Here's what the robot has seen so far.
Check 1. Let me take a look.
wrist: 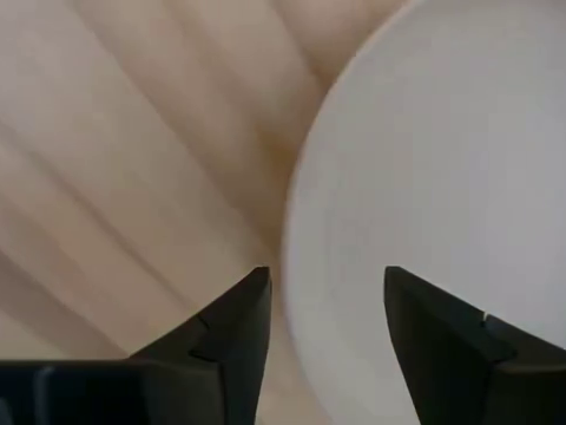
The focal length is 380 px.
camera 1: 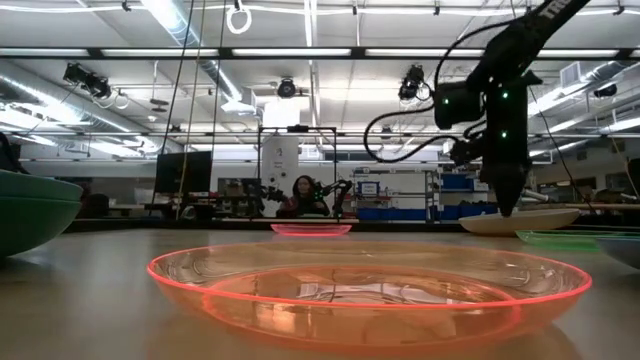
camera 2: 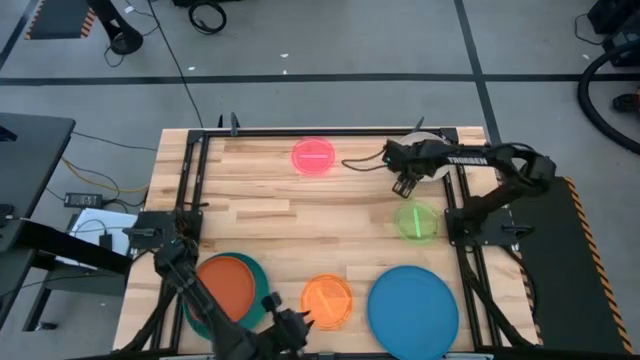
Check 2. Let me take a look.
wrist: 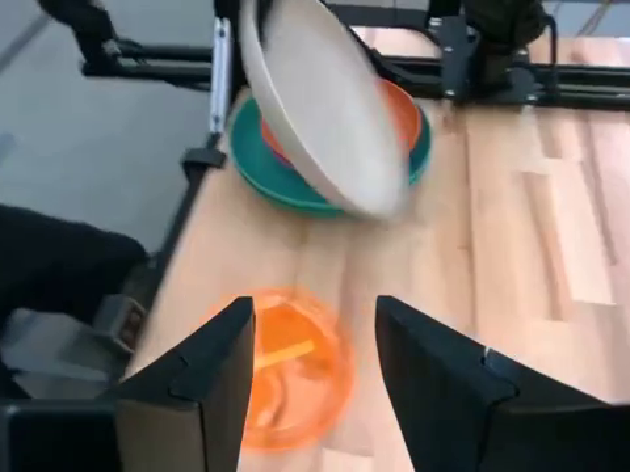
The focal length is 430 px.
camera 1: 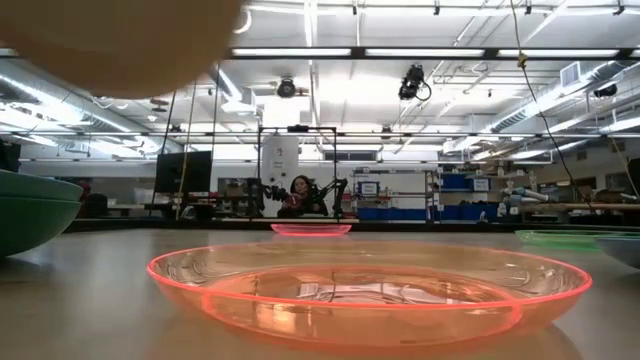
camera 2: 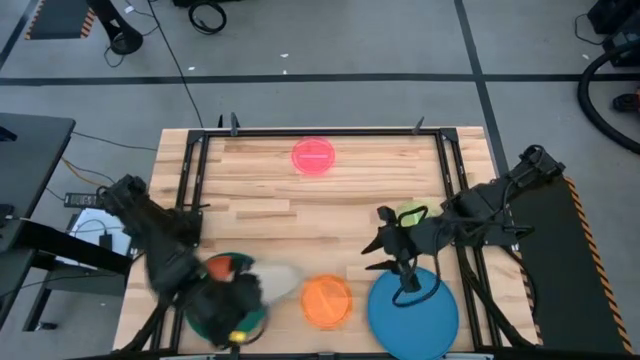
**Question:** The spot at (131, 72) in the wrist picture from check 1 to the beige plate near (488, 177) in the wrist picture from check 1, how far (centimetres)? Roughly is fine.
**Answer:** approximately 16 cm

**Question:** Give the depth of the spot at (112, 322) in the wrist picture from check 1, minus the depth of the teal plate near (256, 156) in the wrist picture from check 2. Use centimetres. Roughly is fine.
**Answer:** -40 cm

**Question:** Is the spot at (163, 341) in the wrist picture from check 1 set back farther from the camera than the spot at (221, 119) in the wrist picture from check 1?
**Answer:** no

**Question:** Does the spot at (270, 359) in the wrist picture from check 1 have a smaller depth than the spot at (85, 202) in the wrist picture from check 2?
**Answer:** yes

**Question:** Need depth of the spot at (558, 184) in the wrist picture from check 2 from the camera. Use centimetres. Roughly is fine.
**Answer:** approximately 55 cm

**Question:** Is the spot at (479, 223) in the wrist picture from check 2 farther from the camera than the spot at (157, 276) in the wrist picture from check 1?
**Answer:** yes

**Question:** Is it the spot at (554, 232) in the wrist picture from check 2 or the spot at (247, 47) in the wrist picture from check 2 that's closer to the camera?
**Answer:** the spot at (247, 47) in the wrist picture from check 2

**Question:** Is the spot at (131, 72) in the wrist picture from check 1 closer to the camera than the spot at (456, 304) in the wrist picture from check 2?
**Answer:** yes

